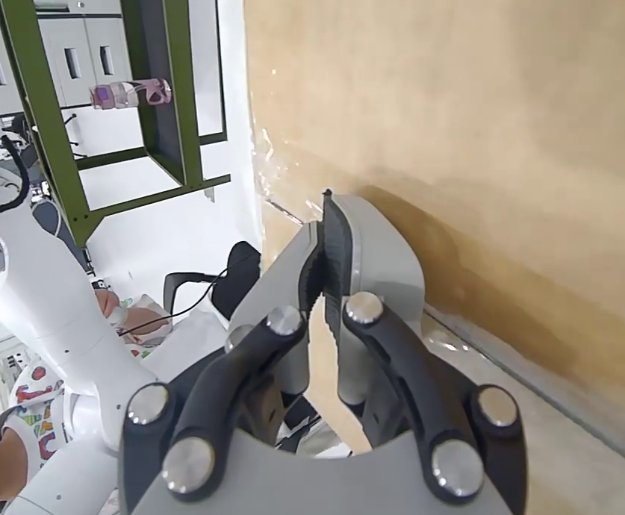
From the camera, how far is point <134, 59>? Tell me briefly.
The estimated depth of point <134, 59> from the camera is 1015 mm.
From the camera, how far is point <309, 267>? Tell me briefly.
The estimated depth of point <309, 267> from the camera is 113 mm.
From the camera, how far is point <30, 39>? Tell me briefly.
The estimated depth of point <30, 39> from the camera is 632 mm.
